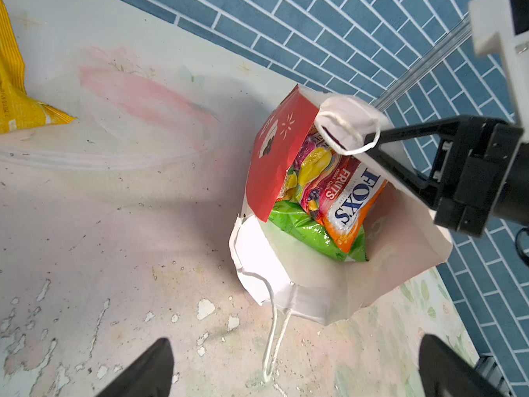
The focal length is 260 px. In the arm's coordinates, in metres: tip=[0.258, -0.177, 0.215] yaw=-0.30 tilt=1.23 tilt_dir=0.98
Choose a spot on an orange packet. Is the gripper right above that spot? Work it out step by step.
Orange packet: at (339, 191)
Spot straight below the gripper: (135, 391)
Offset right in the picture ≈ 0.101 m
Offset up in the picture ≈ 0.150 m
Picture right, in the arm's axes = (cos(yaw), sin(yaw)) = (cos(-0.30), sin(-0.30)) = (0.955, -0.296)
Picture up, in the arm's axes = (-sin(yaw), cos(yaw)) = (0.296, 0.955)
Move = offset right * picture right + offset up * picture up = 0.101 * (0.955, -0.296) + 0.150 * (0.296, 0.955) = (0.141, 0.113) m
Target = tip + move = (0.258, -0.177) + (0.141, 0.113) = (0.399, -0.064) m
Length of the move = sqrt(0.141^2 + 0.113^2) = 0.181 m
Lined up (within 0.02 m)? 0.181 >= 0.02, so no
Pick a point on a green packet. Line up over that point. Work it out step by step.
Green packet: at (307, 232)
Spot straight below the gripper: (135, 391)
Offset right in the picture ≈ 0.107 m
Offset up in the picture ≈ 0.134 m
Picture right, in the arm's axes = (cos(yaw), sin(yaw)) = (cos(-0.30), sin(-0.30)) = (0.955, -0.296)
Picture up, in the arm's axes = (-sin(yaw), cos(yaw)) = (0.296, 0.955)
Move = offset right * picture right + offset up * picture up = 0.107 * (0.955, -0.296) + 0.134 * (0.296, 0.955) = (0.142, 0.096) m
Target = tip + move = (0.258, -0.177) + (0.142, 0.096) = (0.400, -0.081) m
Length of the move = sqrt(0.142^2 + 0.096^2) = 0.171 m
Lined up before the move (within 0.02 m)? 0.171 >= 0.02, so no
